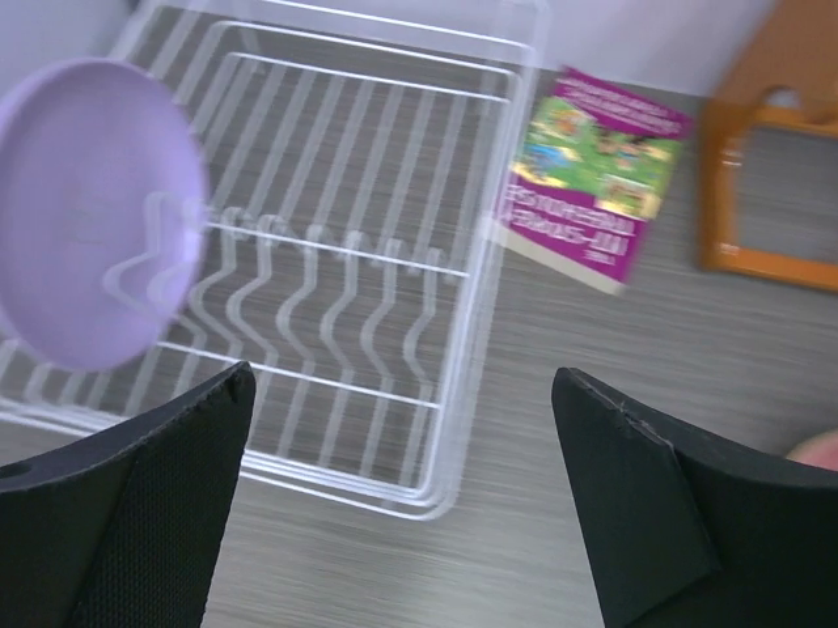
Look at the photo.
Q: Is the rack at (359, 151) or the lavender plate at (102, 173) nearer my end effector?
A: The lavender plate.
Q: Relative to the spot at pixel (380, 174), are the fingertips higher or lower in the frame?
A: Lower.
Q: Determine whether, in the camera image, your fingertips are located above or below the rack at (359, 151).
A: Below.
